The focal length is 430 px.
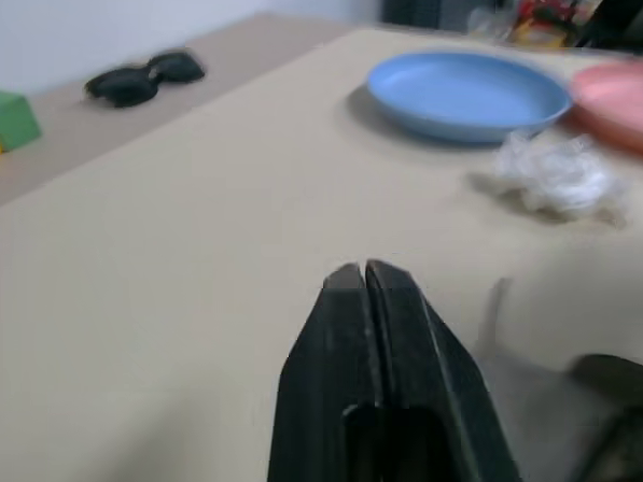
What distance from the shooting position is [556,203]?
29.0cm

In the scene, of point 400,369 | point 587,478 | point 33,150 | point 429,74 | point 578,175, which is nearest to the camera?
point 400,369

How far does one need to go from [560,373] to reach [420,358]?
17.0cm

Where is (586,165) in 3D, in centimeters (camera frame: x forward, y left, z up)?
(28.9, -18.2, 5.2)

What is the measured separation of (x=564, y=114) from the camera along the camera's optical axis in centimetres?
40.3

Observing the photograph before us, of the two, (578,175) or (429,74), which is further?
(429,74)

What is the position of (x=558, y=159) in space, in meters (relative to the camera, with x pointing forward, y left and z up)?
(0.291, -0.163, 0.056)

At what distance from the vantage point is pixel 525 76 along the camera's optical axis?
17.85 inches

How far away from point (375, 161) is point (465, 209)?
0.09 meters

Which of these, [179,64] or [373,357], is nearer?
[373,357]

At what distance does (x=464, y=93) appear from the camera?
45.4cm

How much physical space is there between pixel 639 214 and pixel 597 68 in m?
0.27

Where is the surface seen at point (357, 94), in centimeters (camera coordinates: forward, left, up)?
(46.6, -3.9, 16.1)

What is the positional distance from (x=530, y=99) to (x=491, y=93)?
4.2cm

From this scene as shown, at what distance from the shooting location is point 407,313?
0.07 m

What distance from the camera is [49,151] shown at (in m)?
0.39

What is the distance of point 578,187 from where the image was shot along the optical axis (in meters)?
0.29

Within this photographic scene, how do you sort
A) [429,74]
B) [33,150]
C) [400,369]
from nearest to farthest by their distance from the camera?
[400,369] → [33,150] → [429,74]

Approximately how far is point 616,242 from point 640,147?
0.455ft

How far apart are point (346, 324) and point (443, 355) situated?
16mm

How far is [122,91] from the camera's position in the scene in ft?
1.52

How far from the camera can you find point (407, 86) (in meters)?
0.47
